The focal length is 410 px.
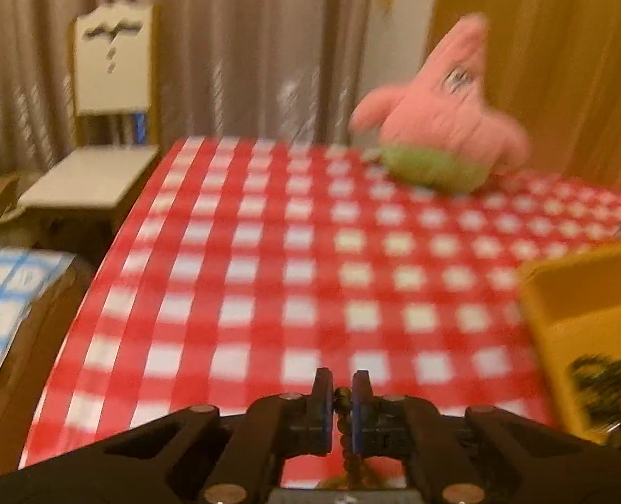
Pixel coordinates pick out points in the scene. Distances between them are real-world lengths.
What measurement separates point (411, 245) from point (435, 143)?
13.6 cm

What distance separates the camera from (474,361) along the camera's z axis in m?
0.315

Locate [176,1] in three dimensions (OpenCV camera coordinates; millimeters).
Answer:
(-475, -862, 1145)

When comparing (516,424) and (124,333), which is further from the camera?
(124,333)

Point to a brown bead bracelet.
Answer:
(351,452)

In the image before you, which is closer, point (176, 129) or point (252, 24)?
point (252, 24)

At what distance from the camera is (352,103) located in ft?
4.445

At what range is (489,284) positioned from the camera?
39.3 centimetres

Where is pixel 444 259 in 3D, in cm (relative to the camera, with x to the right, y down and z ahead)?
(14.4, 0.7, 42.0)

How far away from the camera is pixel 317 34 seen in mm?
1226

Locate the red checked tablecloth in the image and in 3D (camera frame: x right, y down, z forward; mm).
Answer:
(274,283), at (-33, 29, 369)

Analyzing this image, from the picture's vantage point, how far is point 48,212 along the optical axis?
3.612ft

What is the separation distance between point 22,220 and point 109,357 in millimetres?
1338

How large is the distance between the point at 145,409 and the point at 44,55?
159.5 cm

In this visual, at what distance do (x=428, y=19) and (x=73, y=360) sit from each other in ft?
1.934

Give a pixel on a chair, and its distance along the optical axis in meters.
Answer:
[100,153], 1.316 meters

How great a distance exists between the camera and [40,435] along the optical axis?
22.3 centimetres

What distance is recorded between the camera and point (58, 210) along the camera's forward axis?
108.9 centimetres

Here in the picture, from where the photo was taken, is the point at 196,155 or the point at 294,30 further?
the point at 294,30

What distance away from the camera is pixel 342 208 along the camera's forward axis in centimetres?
47.8
